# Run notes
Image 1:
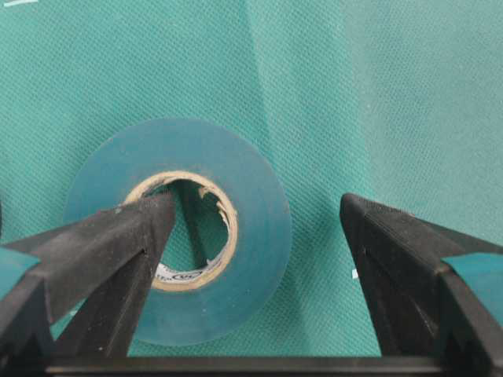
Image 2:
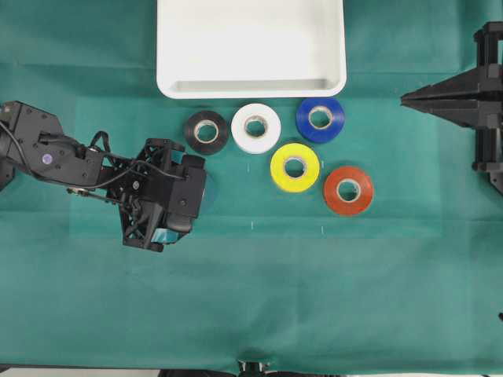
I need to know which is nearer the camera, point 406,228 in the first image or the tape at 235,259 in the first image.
point 406,228 in the first image
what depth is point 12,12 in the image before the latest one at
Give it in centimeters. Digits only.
16.3
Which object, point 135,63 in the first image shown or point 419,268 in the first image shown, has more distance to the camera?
point 135,63 in the first image shown
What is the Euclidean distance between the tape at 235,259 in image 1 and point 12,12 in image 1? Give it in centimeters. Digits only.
10.9
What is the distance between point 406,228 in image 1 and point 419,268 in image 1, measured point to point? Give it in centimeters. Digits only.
1.9
